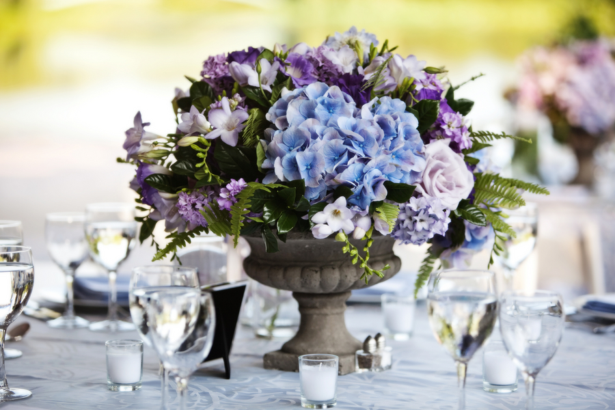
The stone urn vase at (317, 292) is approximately 0.20 meters in width.
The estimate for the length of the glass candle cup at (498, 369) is 0.07 meters.
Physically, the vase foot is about 0.12 meters in length.
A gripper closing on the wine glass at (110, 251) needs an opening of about 0.07 meters.
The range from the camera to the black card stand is 1.32 meters.
